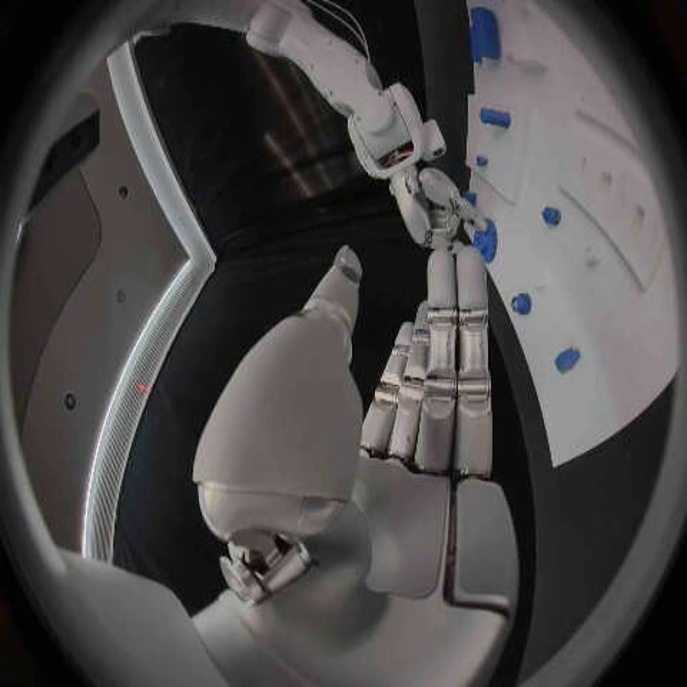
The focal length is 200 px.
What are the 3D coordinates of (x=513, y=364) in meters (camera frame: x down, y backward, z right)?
(0.023, -0.211, 0.230)

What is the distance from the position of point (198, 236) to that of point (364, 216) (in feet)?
3.965

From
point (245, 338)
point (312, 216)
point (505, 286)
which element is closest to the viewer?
point (505, 286)

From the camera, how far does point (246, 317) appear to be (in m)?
0.973

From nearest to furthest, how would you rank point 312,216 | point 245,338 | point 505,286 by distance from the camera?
1. point 505,286
2. point 245,338
3. point 312,216

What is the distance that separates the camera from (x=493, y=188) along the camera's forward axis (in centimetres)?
19.6

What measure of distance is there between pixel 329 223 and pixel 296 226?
0.805 feet

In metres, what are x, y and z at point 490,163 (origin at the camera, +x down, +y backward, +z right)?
(-0.198, -0.179, 0.196)

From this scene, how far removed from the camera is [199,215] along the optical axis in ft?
3.419

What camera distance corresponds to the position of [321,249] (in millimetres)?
1158

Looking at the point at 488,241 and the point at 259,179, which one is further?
the point at 259,179

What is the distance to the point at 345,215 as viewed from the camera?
1272 millimetres

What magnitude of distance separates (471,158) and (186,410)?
1.226 metres

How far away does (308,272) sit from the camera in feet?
3.505

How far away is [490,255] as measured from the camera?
24.5 cm

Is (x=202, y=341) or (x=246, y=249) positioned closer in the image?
(x=202, y=341)

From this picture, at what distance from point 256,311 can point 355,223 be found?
0.799 meters

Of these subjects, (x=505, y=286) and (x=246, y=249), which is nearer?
(x=505, y=286)

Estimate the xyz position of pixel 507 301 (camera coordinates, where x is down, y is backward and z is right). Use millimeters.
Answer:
(-49, -220, 229)

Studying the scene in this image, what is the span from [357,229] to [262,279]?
0.663 meters

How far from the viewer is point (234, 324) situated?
3.164 ft

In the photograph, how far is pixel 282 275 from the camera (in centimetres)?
109.7

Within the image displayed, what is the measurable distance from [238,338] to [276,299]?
0.866 feet
